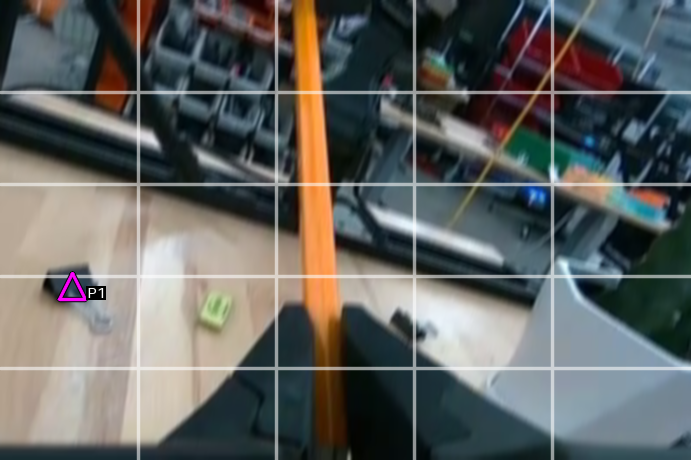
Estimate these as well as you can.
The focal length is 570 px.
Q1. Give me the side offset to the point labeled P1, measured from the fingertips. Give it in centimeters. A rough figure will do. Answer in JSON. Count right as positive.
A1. {"right_cm": -15}

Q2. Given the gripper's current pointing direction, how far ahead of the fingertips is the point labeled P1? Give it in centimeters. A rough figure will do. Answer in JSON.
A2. {"estimate_cm": 26}

